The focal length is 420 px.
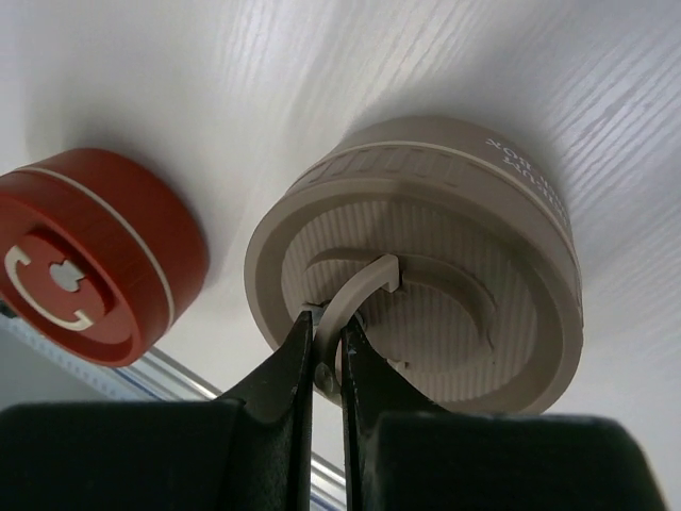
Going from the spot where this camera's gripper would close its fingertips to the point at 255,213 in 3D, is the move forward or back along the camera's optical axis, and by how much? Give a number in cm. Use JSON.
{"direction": "forward", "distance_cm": 6.7}

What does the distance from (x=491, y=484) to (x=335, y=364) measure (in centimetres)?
9.9

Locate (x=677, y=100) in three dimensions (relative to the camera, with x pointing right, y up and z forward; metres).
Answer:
(0.103, 0.048, 0.126)

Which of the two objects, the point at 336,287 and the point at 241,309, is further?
the point at 241,309

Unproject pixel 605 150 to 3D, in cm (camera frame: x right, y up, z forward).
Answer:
(9.1, 3.7, 14.1)

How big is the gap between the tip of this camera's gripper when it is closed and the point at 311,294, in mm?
10

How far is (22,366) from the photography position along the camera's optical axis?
47.5cm

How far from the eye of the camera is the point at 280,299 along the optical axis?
160 mm

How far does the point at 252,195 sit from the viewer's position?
210 millimetres

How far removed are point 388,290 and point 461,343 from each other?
0.031m

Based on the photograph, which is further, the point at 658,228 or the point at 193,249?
the point at 193,249

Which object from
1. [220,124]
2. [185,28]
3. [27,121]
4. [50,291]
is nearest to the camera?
[185,28]

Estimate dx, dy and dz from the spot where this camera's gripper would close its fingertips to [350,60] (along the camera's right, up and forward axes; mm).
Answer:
(8, 94, 6)

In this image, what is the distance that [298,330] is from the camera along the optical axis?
11.7 centimetres

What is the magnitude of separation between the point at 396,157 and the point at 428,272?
0.117ft

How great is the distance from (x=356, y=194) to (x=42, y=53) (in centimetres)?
19.7

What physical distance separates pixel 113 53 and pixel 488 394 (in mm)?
218

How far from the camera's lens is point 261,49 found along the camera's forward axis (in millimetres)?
165

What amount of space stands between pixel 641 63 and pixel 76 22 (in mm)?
227

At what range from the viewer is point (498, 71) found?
0.139 meters

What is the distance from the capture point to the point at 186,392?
36.6 cm

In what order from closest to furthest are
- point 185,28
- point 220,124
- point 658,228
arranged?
point 658,228, point 185,28, point 220,124

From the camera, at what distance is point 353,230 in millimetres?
129

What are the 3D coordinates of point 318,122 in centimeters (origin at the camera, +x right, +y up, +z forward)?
(-0.9, 5.7, 17.4)

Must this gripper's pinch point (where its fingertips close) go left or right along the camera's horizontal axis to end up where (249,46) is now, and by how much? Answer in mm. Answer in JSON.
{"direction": "left", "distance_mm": 33}

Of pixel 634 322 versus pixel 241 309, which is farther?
pixel 241 309

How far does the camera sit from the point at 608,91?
0.131 meters
